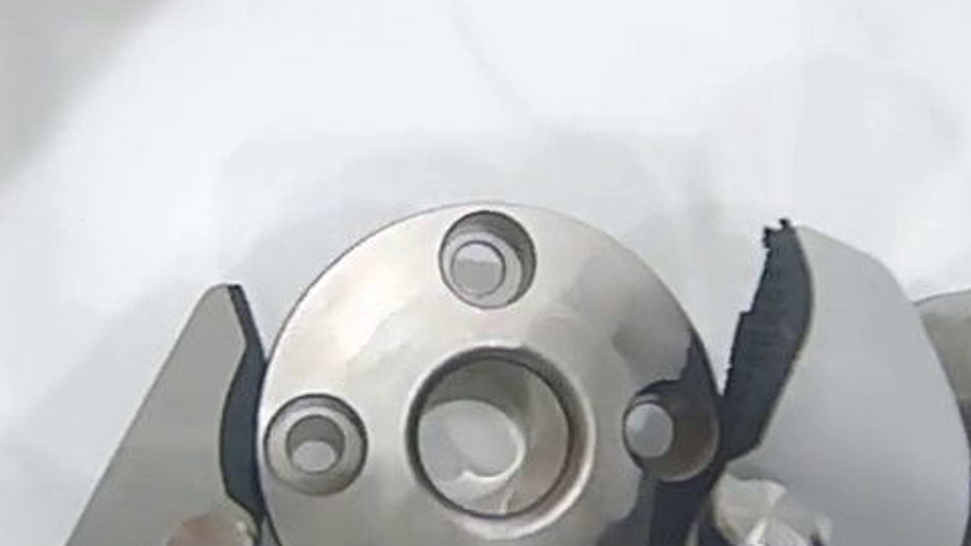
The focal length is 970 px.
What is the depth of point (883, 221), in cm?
14.4
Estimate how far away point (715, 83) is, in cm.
14.3
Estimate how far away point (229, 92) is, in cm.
13.4
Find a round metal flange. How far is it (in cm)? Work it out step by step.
Location: (486, 395)
Opposite edges: (270, 364), (658, 499)
Apparent size = sqrt((658 - 270)^2 + (499 - 364)^2) = 411 px
Physical size ≈ 4.3 cm
Distance = focal length * physical size / apparent size = 970 * 4.3 / 411 = 10.1 cm
